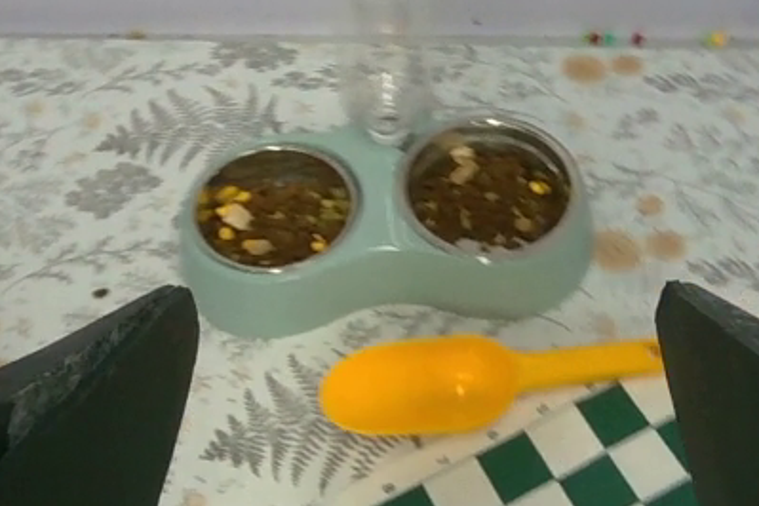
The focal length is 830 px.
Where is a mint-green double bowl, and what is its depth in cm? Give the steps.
Location: (385, 265)
Opposite edges: (181, 240), (588, 208)
Size in pixels = sqrt((588 - 181)**2 + (240 - 208)**2) = 408 px
Actual size ~ 28.6 cm
Depth = focal length * actual size / size in pixels = 830 * 28.6 / 408 = 58.2 cm
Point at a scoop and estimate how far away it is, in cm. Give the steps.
Location: (436, 385)
Opposite edges: (487, 338), (494, 419)
Size in pixels = sqrt((494 - 487)**2 + (419 - 338)**2) = 81 px
Actual size ~ 5.0 cm
Depth = focal length * actual size / size in pixels = 830 * 5.0 / 81 = 51.2 cm
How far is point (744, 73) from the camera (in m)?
0.74
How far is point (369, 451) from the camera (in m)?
0.53
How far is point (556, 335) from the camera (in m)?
0.58
